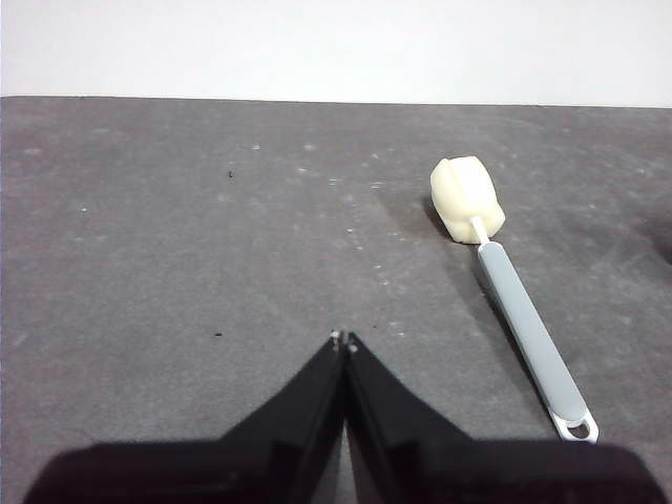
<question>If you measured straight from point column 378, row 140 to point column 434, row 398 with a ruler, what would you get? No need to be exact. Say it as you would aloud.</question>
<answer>forty-one centimetres</answer>
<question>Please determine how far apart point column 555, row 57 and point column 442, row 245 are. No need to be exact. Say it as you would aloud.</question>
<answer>fifty-three centimetres</answer>
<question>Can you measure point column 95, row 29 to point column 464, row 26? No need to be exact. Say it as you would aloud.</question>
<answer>fifty-two centimetres</answer>
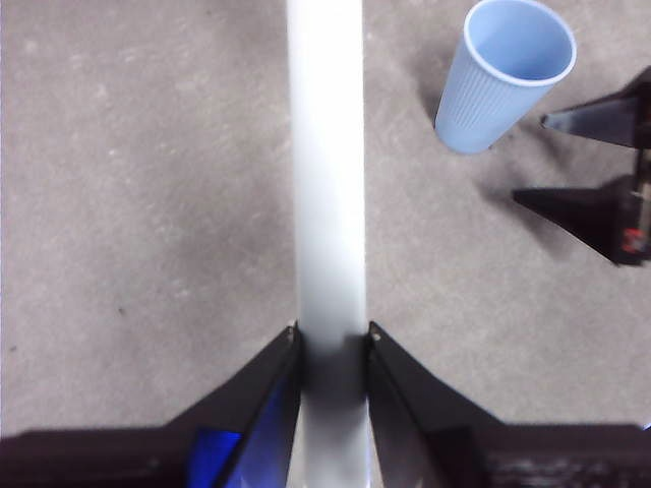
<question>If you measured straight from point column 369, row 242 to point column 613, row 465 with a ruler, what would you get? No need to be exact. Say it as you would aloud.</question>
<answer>thirty-two centimetres</answer>
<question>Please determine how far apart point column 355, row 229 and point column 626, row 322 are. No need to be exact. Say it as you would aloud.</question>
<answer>thirty-five centimetres</answer>
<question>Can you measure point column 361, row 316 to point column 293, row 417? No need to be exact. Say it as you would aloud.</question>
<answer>three centimetres</answer>
